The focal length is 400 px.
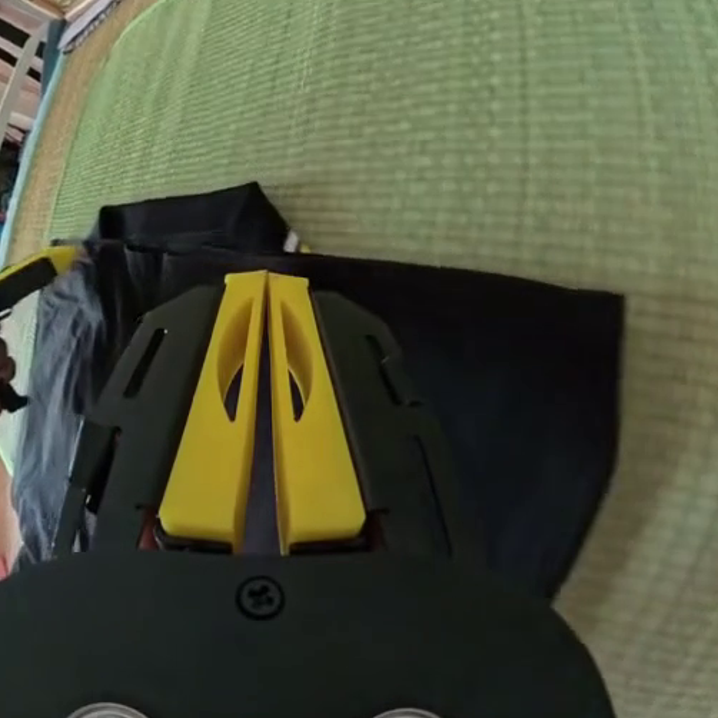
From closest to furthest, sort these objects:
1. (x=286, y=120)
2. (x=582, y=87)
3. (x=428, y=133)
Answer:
(x=582, y=87)
(x=428, y=133)
(x=286, y=120)

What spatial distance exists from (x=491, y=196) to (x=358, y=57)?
6.84 inches

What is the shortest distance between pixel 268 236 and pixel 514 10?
25.6 cm

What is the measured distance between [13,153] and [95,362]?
276.4 cm

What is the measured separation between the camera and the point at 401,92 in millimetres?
262

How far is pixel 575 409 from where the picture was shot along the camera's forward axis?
197 mm

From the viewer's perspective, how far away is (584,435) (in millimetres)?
193

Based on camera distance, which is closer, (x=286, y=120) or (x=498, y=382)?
(x=498, y=382)

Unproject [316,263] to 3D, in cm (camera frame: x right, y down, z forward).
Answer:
(-2.8, -6.5, 27.2)

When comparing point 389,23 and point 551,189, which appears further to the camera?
point 389,23

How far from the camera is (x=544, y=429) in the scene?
0.20 m

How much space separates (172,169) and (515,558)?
49.5 cm

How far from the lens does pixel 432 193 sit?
0.831 feet

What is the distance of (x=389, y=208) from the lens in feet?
0.88

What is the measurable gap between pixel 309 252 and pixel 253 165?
119 mm

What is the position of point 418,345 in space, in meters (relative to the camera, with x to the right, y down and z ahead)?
(0.035, -0.008, 0.242)

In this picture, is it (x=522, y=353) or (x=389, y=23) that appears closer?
(x=522, y=353)

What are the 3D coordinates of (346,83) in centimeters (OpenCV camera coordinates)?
(0.0, -22.5, 28.4)

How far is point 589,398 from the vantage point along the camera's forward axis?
0.636 ft

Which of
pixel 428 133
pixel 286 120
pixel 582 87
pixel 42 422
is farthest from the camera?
pixel 42 422

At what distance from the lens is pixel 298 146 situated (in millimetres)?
309

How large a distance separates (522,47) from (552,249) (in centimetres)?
14.4

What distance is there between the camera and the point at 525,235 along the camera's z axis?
0.739ft
